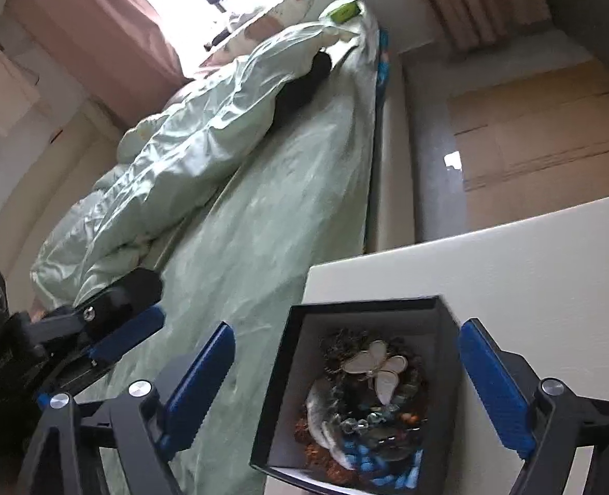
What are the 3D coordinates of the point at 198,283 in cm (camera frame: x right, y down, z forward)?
(-15.9, 5.3, 46.0)

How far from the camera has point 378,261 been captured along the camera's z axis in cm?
27.5

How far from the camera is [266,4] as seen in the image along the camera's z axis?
1.535 metres

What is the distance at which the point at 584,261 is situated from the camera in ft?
0.504

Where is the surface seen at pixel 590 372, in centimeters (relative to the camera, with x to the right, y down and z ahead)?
(16.3, 7.7, 11.9)

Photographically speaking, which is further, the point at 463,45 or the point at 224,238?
the point at 463,45

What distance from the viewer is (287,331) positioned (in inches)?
8.42

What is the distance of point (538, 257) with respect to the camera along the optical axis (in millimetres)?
180

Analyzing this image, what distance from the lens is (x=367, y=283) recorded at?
26.8 cm

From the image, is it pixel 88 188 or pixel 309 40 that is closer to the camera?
pixel 309 40

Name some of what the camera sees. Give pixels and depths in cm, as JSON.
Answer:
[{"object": "black jewelry box", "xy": [443, 356], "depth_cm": 15.1}, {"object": "pale butterfly brooch", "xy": [379, 368], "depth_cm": 18.5}]

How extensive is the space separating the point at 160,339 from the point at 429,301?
0.418m

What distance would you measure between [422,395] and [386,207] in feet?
1.508

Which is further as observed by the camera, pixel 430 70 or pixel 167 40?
pixel 167 40

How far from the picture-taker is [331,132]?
0.511m

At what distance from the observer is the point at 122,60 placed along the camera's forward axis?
1479mm

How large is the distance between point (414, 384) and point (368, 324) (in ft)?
0.176

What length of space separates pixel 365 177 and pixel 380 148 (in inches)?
7.55
